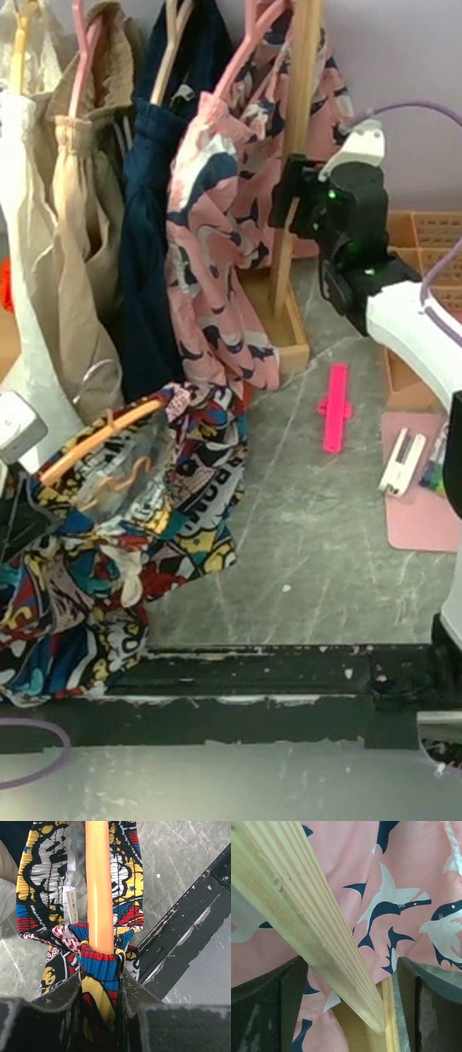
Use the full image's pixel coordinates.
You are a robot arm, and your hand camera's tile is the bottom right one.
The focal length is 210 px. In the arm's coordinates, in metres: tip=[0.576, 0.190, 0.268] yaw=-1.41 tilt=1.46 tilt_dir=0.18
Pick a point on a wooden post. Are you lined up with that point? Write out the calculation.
Wooden post: pixel (297, 903)
Going straight down, the gripper lands at: (352, 961)
Gap right in the picture ~ -0.005 m
Gap up in the picture ~ -0.007 m (as if seen from straight overhead; perspective puts the point's pixel above the landing spot)
Picture right, in the arm's axes = (cos(yaw), sin(yaw)) = (cos(-1.41), sin(-1.41)) = (0.160, -0.987)
Picture up, in the arm's axes = (-sin(yaw), cos(yaw)) = (0.987, 0.160)
Move = gap right * picture right + gap up * picture up = -0.005 * (0.160, -0.987) + (-0.007) * (0.987, 0.160) = (-0.008, 0.004) m
Target = tip + move = (0.576, 0.190) + (-0.008, 0.004) = (0.568, 0.194) m
Distance to move = sqrt((-0.008)**2 + 0.004**2) = 0.009 m
Lined up (within 0.02 m)? 0.009 < 0.02, so yes
